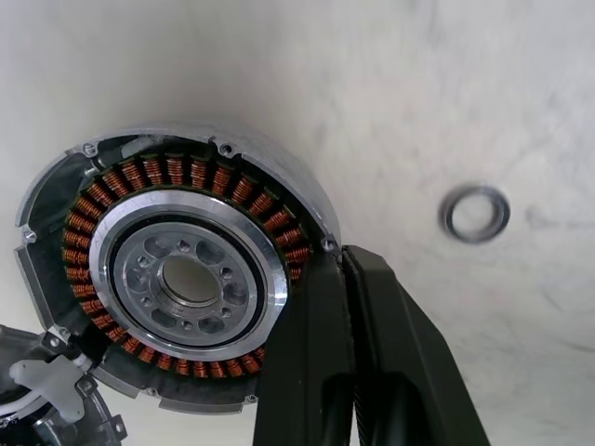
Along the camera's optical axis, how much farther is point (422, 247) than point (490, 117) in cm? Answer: 2.0 cm
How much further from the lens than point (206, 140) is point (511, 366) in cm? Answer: 4.7 cm
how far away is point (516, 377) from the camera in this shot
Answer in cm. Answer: 13.6 cm
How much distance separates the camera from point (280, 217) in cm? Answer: 9.2 cm
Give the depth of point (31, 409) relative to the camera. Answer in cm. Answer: 9.8 cm
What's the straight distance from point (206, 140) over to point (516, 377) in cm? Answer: 13.8 cm
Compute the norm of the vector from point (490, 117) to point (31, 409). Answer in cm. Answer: 14.9 cm
